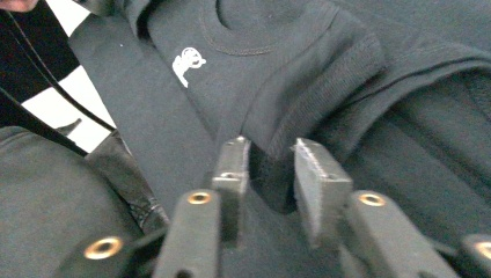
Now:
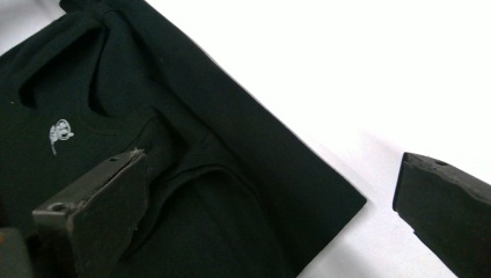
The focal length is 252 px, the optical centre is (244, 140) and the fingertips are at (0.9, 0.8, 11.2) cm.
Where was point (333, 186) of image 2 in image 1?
out of view
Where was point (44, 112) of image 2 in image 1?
[163, 45]
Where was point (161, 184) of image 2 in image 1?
[356, 104]
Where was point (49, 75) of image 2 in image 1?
[165, 2]
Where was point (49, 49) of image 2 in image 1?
out of view
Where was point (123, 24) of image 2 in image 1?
out of view
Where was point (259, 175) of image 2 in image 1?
out of view
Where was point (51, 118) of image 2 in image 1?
[173, 50]
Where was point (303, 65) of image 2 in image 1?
out of view
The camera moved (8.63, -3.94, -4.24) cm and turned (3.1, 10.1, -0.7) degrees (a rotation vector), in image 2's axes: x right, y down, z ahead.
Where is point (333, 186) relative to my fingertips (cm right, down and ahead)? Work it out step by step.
Same point in image 1: out of view, so can't triangulate
Depth by eye ≈ 16.2 cm
Right of the camera = (x - centre x) * depth / focal length = (333 - 244) * 16.2 / 252 = 5.7 cm
Down from the camera = (y - centre y) * depth / focal length = (186 - 140) * 16.2 / 252 = 3.0 cm
Offset = (right, down, depth) - fingertips = (5.7, 3.0, 16.2) - (0.9, 0.8, 11.2) = (4.8, 2.2, 5.0) cm
If I closed now, would that point be between the fingertips? no
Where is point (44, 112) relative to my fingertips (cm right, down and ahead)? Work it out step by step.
Same point in image 1: (163, 45)
Lens distortion: small
Corrected for the turn = (163, 45) rotated by (-3.1, -10.1, 0.7) degrees = (114, 52)
Shift in x = 114 - 44 = 70 px
Pixels from centre = 114 - 244 = -130 px
Depth = (focal length * move right - pixels from centre * move ahead) / shift = (252 * 8.63 - (-130) * (-4.24)) / 70 = (2174.76 - 551.2) / 70 = 1623.56 / 70 = 23.2 cm
Right of the camera ≈ -18.6 cm
Down from the camera ≈ -2.5 cm
Offset = (right, down, depth) - fingertips = (-18.6, -2.5, 23.2) - (0.9, 0.8, 11.2) = (-19.5, -3.3, 12.0) cm
If I closed now, would that point be between the fingertips? no
